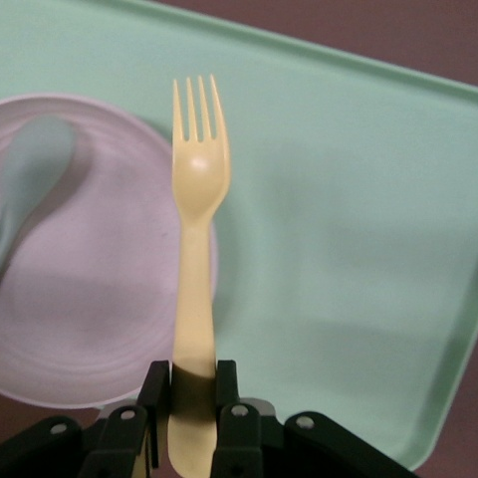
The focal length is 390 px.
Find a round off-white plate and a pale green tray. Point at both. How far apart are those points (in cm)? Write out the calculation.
Round off-white plate: pixel (88, 300), depth ≈ 26.7 cm
Pale green tray: pixel (375, 249), depth ≈ 25.9 cm
Difference across the image ≈ 20.0 cm
Depth difference = 26.7 - 25.9 = 0.8 cm
Straight-line distance = √(difference across the image² + depth difference²) = √(20.0² + 0.8²) = 20.0 cm
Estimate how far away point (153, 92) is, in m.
0.246
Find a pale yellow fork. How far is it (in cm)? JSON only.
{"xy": [196, 219], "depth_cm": 15.4}
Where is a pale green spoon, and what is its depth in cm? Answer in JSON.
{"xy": [12, 224], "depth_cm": 25.1}
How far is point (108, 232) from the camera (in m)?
0.259
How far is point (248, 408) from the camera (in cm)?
11.8
